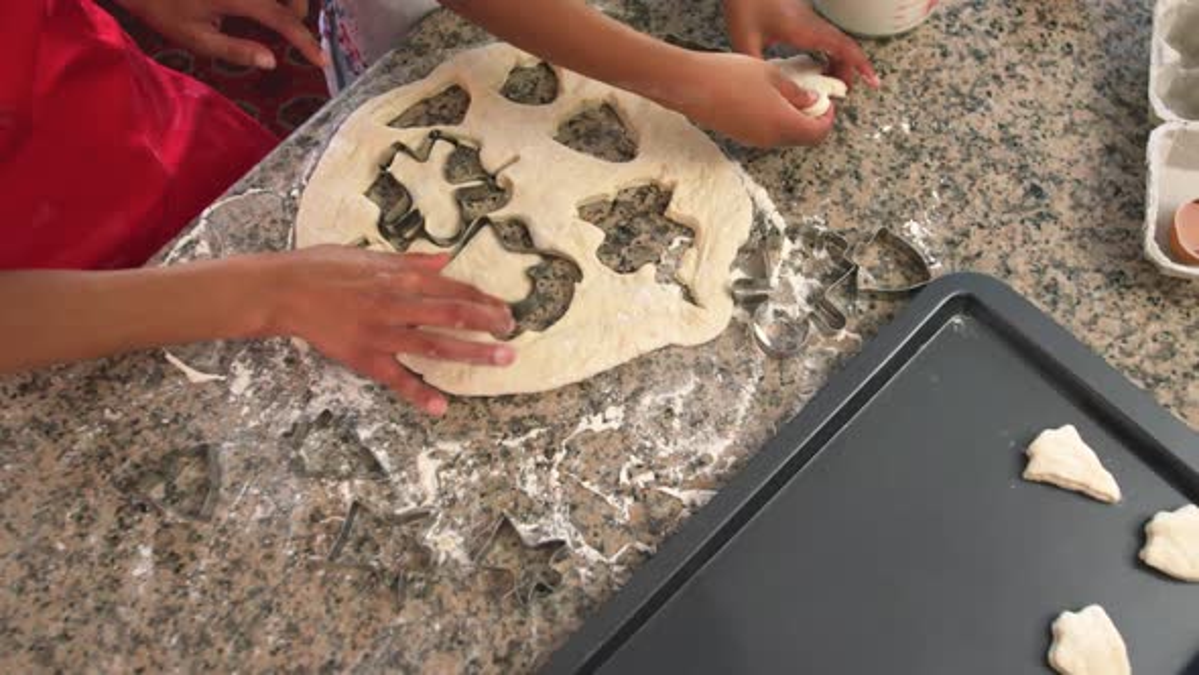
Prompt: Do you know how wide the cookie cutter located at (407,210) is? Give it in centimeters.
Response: 8.1 centimeters

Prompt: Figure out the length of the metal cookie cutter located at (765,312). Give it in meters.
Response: 0.075 meters

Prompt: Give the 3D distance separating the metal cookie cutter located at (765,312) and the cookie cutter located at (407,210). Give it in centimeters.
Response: 25.5 centimeters

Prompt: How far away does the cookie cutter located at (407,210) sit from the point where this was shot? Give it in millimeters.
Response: 1013 millimeters

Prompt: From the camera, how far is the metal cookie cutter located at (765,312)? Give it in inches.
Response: 38.1 inches

